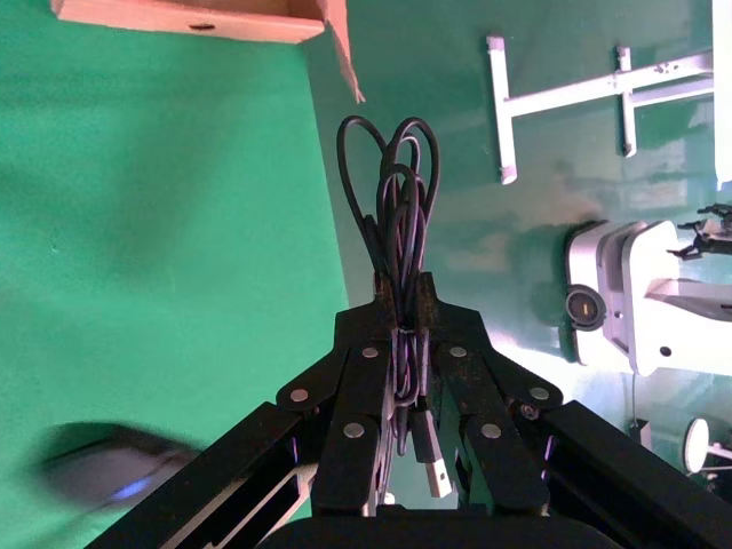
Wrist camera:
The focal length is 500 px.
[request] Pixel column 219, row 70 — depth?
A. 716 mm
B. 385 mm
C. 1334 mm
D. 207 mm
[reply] B.
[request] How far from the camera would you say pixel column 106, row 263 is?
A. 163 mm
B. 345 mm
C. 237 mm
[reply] B.
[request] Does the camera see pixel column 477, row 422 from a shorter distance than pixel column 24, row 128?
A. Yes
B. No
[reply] A.
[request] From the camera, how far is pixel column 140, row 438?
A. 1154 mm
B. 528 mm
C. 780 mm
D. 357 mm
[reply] D.
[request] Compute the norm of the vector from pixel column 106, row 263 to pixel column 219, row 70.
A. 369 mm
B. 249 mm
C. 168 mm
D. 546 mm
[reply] C.
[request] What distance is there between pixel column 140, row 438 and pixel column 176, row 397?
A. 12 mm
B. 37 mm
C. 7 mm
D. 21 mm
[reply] B.
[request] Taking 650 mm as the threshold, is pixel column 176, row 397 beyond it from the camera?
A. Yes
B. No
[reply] B.
